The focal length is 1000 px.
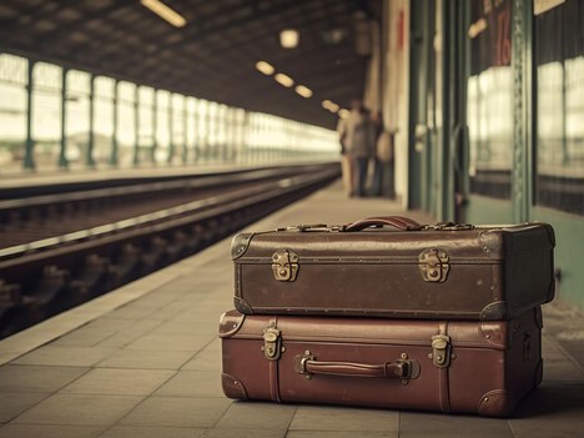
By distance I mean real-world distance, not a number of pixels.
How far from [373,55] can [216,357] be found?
29.0 metres

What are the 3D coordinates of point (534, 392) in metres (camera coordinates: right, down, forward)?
(0.89, 0.63, 3.65)

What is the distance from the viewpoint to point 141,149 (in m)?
45.0

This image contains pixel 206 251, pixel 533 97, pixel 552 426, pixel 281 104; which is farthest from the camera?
pixel 281 104

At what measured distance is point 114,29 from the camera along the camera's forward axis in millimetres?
29038

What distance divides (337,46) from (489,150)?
34359 mm

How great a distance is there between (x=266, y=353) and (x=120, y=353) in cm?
126

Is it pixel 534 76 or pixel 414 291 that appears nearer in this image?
pixel 414 291

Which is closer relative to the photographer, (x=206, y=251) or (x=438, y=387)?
(x=438, y=387)

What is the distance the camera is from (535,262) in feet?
11.9

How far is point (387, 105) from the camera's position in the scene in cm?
2673

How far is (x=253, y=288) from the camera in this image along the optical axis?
144 inches

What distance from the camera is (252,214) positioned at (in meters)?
20.7

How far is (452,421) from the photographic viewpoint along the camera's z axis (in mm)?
3279

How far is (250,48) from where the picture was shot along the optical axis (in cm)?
3916

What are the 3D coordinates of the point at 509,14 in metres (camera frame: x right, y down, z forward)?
(1.57, -1.48, 7.20)

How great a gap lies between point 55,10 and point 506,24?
19.1m

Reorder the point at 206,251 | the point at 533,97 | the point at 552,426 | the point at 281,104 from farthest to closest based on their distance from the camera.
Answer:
the point at 281,104 > the point at 206,251 > the point at 533,97 > the point at 552,426

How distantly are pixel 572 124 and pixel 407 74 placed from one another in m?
11.4

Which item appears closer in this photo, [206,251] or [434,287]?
[434,287]

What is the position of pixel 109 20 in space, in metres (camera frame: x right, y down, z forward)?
(-5.11, -5.54, 27.88)

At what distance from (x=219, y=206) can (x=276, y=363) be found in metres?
16.7

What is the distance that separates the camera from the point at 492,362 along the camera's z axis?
3.25 meters
